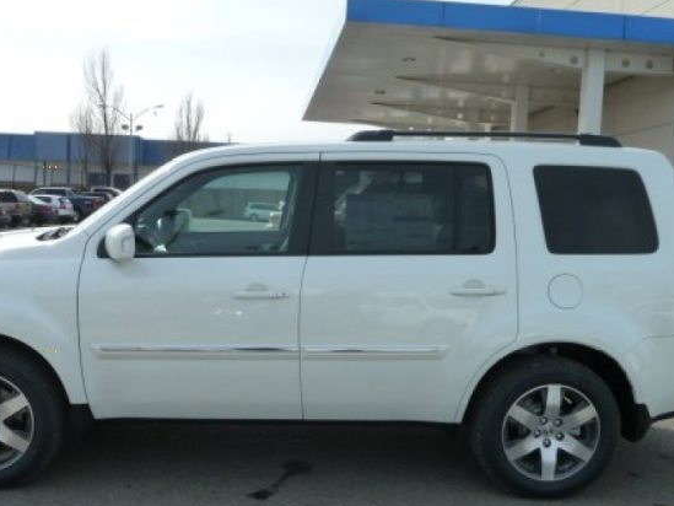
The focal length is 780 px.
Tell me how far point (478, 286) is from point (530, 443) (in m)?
0.94

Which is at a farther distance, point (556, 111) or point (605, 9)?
point (556, 111)

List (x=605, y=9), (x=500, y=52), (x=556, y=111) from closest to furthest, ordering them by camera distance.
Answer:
(x=500, y=52), (x=605, y=9), (x=556, y=111)

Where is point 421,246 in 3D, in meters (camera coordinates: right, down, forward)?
(0.46, -0.04, 4.31)

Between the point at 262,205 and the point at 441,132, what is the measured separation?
3.97 feet

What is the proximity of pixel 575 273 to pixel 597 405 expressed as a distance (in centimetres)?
74

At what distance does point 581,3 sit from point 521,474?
64.4 ft

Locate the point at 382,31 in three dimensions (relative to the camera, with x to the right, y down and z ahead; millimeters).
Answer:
(852, -4226, 15122)

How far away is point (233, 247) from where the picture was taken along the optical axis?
4.30 meters

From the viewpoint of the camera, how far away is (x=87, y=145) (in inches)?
2006

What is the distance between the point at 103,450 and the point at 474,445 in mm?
2369

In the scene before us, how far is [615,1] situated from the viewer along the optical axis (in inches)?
761

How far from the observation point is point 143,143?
65.2 m

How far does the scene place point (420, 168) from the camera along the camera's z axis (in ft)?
14.5

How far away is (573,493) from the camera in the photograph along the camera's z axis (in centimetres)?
439

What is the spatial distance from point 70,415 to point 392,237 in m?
2.07

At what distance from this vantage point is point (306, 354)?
4.16 metres

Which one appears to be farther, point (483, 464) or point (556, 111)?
point (556, 111)

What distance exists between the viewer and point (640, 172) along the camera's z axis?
4.56 meters

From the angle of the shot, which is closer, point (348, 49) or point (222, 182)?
point (222, 182)

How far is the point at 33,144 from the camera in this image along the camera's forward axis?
65802 millimetres

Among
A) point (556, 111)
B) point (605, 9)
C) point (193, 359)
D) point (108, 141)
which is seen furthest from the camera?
point (108, 141)

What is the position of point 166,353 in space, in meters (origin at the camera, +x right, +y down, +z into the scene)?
(-0.92, 0.54, 4.13)
